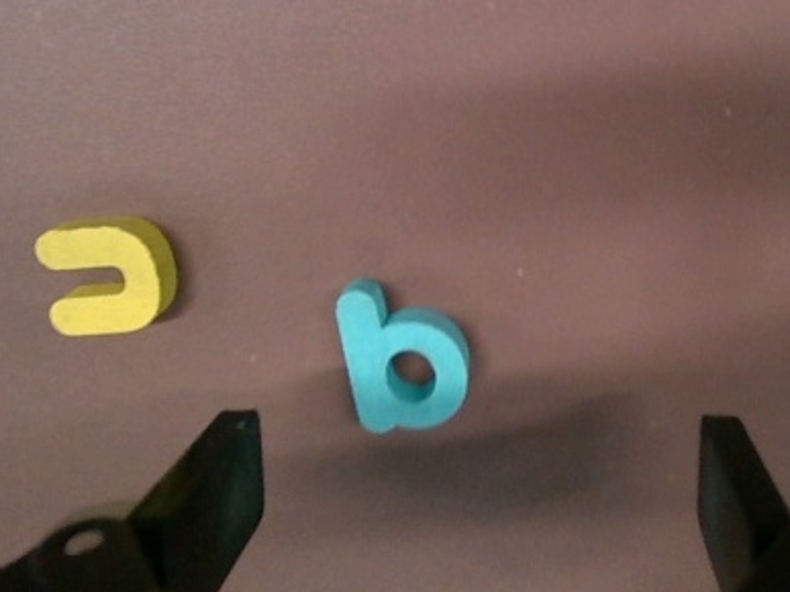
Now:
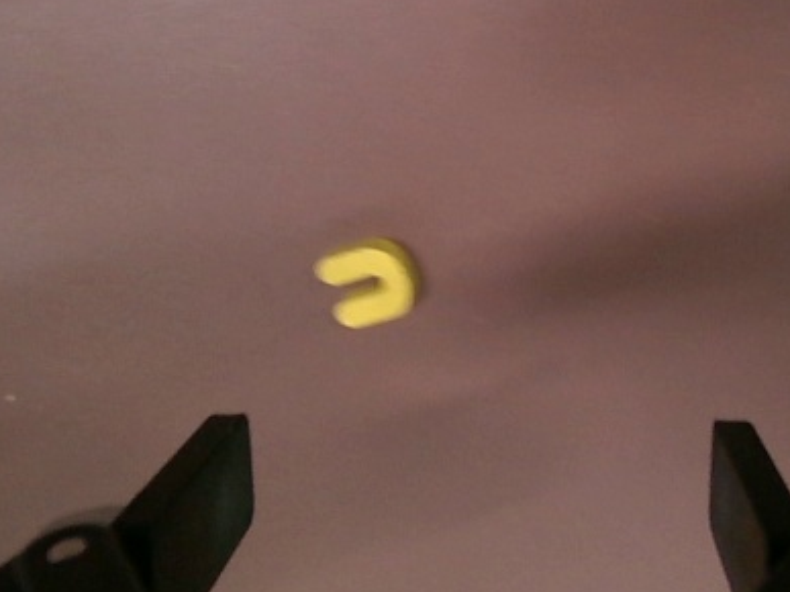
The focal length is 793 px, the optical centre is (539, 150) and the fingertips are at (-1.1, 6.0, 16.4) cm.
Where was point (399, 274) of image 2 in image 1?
[152, 272]
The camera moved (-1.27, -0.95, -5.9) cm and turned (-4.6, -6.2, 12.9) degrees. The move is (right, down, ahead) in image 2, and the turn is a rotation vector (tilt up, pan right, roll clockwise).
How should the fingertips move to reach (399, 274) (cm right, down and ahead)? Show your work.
In image 1: (152, 272)
Lens distortion: small
Corrected for the turn = (152, 272) rotated by (4.6, 6.2, -12.9) degrees = (284, 273)
Shift in x = 284 - 399 = -115 px
Pixels from centre = 284 - 539 = -255 px
Depth = (focal length × move right - pixels from centre × move ahead) / shift = (793 × (-1.27) - (-255) × (-5.9)) / (-115) = (-1007.11 - 1504.5) / (-115) = -2511.61 / (-115) = 21.8 cm
Right of the camera = (x - centre x) × depth / focal length = (399 - 539) × 21.8 / 793 = -3.8 cm
Down from the camera = (y - centre y) × depth / focal length = (274 - 150) × 21.8 / 793 = 3.4 cm
From the fingertips = (right, down, depth) - fingertips = (-3.8, 3.4, 21.8) - (-1.1, 6.0, 16.4) = (-2.7, -2.6, 5.4) cm
Is that point where the fingertips would close? no
